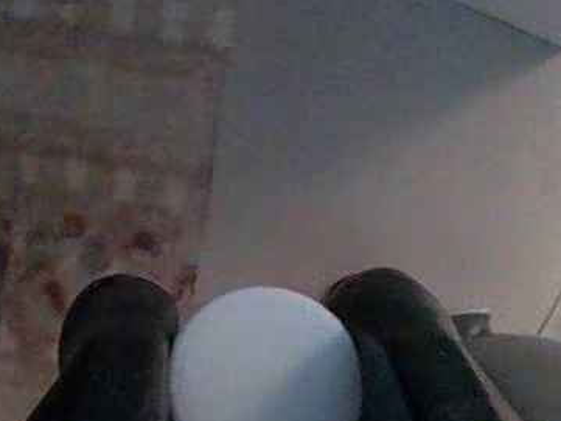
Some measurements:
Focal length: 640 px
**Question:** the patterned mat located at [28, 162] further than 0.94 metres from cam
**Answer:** no

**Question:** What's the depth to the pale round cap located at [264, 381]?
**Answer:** I'd estimate 0.081 metres.

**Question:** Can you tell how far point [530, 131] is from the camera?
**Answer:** I'd estimate 0.640 metres.

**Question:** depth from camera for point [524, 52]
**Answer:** Roughly 0.639 metres.

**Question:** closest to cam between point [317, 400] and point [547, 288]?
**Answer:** That would be point [317, 400].

